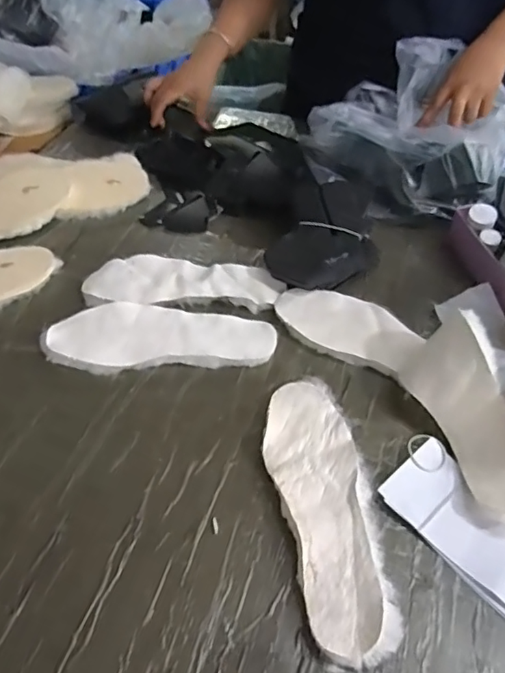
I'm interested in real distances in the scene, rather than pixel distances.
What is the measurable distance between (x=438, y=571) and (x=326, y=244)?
0.419 meters

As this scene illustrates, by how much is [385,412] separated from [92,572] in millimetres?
343

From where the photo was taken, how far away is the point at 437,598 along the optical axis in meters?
0.473

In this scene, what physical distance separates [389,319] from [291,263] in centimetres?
15.0

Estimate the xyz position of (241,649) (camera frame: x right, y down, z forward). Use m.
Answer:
(-0.009, 0.258, 0.444)

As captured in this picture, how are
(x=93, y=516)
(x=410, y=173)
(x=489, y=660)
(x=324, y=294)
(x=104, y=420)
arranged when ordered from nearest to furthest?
(x=489, y=660), (x=93, y=516), (x=104, y=420), (x=324, y=294), (x=410, y=173)

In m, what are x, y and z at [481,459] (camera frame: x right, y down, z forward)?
(0.224, 0.120, 0.528)

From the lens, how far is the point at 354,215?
29.23 inches

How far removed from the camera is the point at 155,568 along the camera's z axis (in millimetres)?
488

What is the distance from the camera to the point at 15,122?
989 millimetres

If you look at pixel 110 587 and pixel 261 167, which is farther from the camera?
pixel 261 167

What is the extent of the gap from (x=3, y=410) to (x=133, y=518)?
0.204 metres

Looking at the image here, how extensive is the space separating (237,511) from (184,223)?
0.468m

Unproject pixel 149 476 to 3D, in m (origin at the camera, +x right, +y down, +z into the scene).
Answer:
(-0.105, 0.143, 0.552)

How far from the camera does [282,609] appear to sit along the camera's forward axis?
1.529ft

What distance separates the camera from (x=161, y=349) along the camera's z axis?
649mm

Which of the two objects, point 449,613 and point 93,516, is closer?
point 449,613

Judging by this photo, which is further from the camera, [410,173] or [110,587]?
[410,173]

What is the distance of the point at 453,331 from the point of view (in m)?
0.573

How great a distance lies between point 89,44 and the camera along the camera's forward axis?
1114mm

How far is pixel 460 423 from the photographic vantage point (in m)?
0.551

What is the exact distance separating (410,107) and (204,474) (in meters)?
0.682

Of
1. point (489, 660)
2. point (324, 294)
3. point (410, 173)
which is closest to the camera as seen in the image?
point (489, 660)
